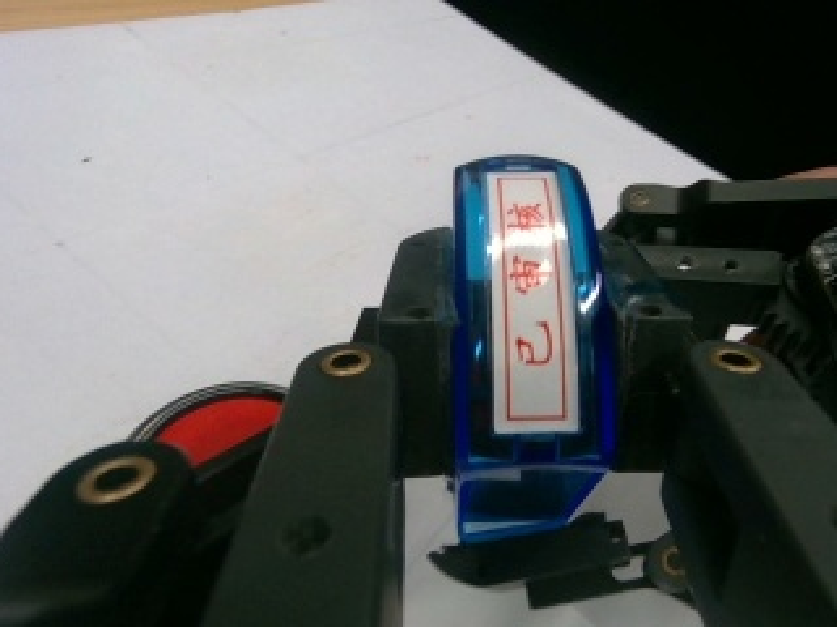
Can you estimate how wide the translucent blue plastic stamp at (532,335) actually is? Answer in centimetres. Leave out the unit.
2.4
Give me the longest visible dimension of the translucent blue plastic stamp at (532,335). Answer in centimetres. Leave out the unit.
7.0
